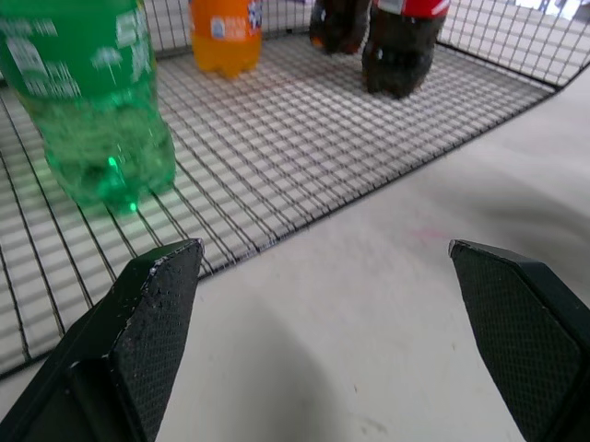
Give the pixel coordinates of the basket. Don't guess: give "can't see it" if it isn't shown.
column 304, row 147
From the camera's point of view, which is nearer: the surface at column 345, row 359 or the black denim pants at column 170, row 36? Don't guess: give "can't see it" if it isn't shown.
can't see it
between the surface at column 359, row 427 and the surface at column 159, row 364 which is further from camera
The surface at column 359, row 427
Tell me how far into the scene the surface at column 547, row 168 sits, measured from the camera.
0.256 m
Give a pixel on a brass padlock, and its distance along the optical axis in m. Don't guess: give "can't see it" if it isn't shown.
can't see it
